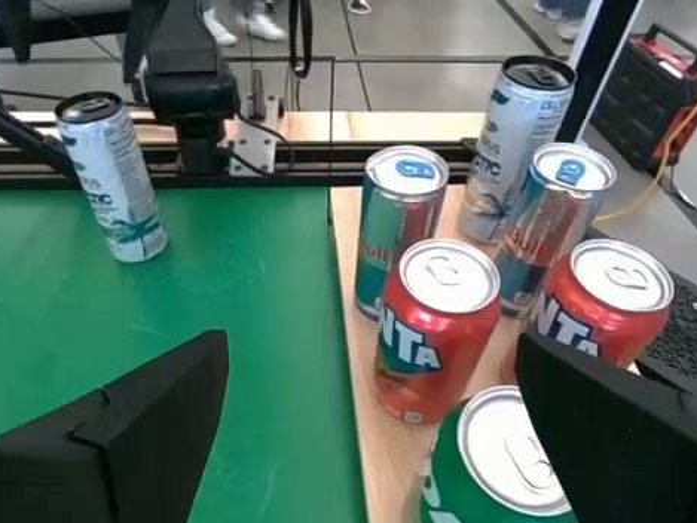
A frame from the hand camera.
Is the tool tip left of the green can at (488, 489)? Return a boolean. True
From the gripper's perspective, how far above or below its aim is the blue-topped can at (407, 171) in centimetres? You need 0.6 centimetres up.
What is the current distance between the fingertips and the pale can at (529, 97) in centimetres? The gap is 30.7 centimetres.
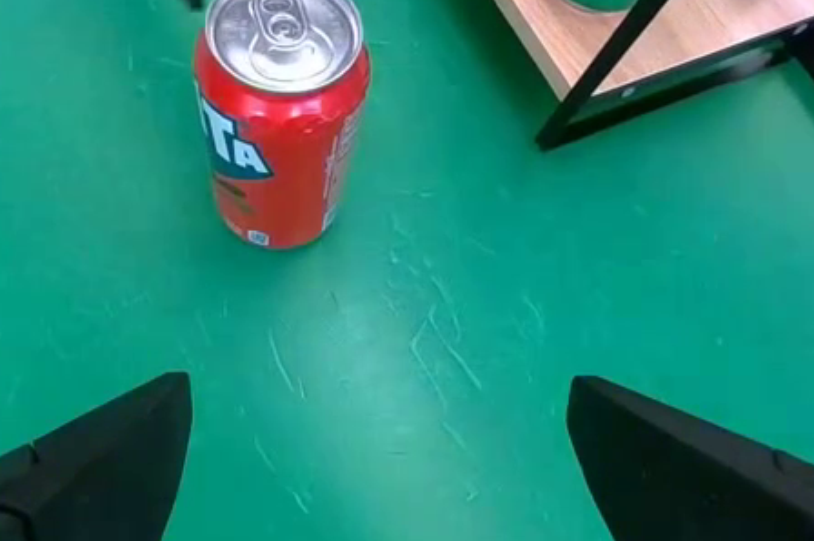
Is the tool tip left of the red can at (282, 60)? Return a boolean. False
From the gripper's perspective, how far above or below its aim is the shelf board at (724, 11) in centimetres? You need 9.2 centimetres up.
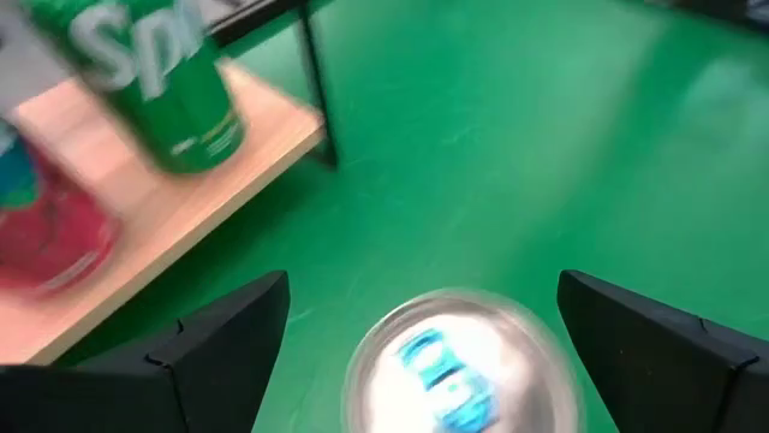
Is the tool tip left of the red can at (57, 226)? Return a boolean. False
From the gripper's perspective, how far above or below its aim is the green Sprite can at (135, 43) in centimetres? You need 7.1 centimetres up.
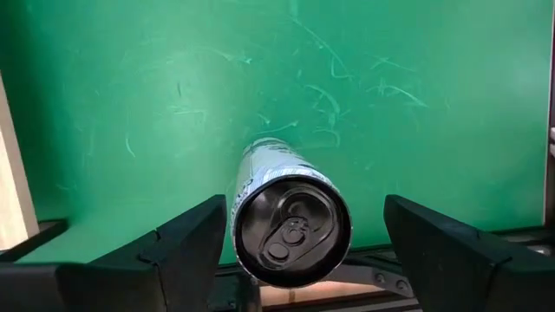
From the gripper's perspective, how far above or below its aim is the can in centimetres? You need 2.6 centimetres down.
